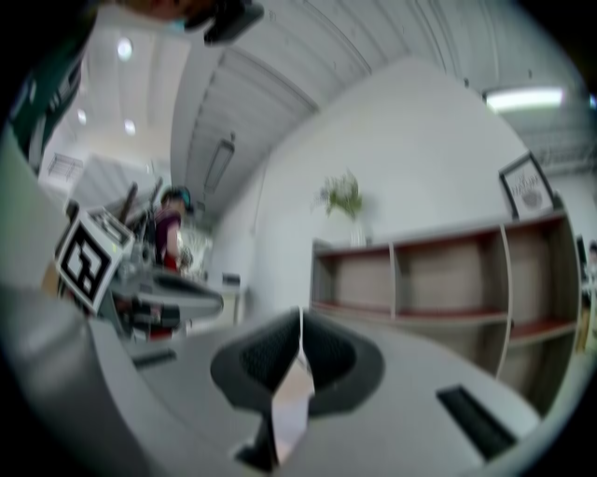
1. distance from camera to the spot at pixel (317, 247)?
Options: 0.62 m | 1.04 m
0.62 m
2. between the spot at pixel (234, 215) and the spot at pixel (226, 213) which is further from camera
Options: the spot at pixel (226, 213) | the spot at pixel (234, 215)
the spot at pixel (226, 213)
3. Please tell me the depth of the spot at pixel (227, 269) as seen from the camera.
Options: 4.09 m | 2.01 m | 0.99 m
2.01 m
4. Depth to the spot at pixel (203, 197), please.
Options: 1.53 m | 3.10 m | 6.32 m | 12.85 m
3.10 m
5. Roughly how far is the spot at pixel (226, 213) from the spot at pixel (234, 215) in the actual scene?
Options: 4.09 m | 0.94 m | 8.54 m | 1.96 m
0.94 m
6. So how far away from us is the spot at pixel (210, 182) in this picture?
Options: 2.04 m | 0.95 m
2.04 m
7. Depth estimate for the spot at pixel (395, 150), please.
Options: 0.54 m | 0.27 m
0.54 m
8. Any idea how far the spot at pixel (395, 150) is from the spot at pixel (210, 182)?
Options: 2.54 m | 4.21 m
2.54 m
